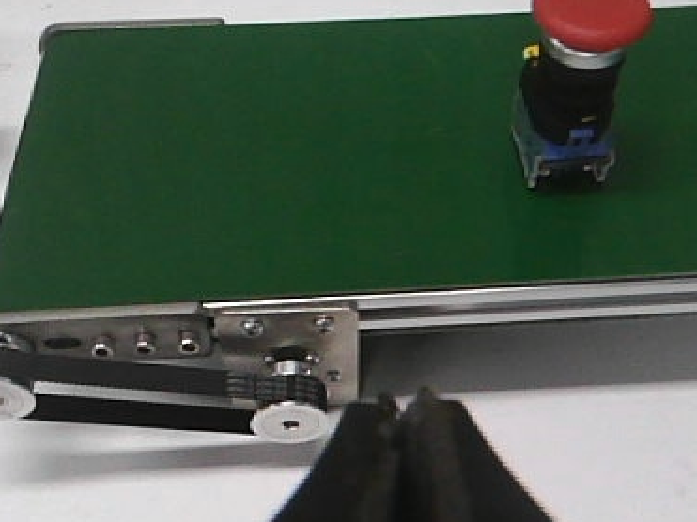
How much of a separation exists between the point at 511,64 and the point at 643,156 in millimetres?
72

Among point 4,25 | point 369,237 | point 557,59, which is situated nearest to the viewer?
point 557,59

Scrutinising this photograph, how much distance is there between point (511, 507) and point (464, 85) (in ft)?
1.016

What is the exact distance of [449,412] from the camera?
0.110 meters

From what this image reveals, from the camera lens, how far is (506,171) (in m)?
0.348

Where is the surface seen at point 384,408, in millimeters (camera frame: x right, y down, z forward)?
(4, 18, 114)

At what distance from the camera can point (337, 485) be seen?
93mm

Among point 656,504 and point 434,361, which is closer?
point 656,504

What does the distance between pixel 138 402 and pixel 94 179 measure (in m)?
0.087

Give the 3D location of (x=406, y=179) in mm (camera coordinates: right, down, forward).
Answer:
(22, -31, 348)

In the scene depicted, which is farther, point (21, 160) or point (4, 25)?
point (4, 25)

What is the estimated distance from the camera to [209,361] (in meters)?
0.335

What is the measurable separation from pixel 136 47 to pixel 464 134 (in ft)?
0.484

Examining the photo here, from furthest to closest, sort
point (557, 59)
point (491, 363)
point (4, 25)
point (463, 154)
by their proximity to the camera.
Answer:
point (4, 25), point (491, 363), point (463, 154), point (557, 59)

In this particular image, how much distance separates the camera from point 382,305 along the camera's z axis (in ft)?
1.038

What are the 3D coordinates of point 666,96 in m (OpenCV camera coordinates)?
(0.130, -0.067, 0.370)

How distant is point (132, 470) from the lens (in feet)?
1.168

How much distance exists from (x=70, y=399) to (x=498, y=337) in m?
0.171

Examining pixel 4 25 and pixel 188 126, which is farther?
pixel 4 25

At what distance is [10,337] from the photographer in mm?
312

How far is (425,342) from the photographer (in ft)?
1.270

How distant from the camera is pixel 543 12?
29.2 centimetres

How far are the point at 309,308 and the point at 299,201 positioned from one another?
0.047 meters
